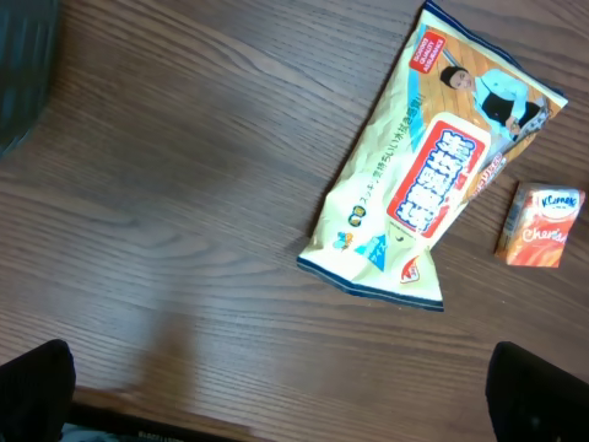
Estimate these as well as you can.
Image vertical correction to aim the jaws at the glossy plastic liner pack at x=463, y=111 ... up
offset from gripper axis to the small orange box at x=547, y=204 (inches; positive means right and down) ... (9.8, 2.8)
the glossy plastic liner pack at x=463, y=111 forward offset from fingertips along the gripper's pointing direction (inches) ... 9.4
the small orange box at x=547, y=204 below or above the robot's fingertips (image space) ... above
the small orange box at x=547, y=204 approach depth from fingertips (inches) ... 10.2
